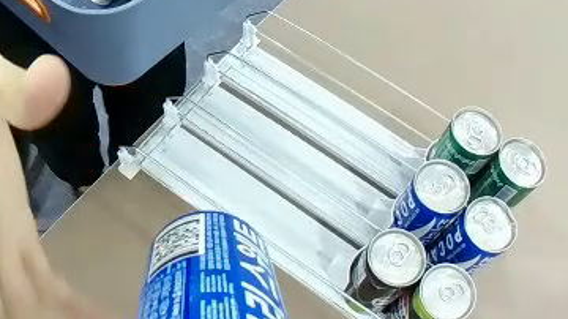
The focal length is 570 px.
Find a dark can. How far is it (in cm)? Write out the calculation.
Position in the image: (392, 264)
Opposite edges: (364, 247), (404, 288)
Size in pixels = sqrt((404 - 364)**2 + (288 - 247)**2) = 57 px
Physical size ~ 4.9 cm
Depth = focal length * physical size / size in pixels = 570 * 4.9 / 57 = 49.0 cm
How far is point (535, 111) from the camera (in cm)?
66.1
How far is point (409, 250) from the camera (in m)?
0.47
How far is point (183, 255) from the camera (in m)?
0.17
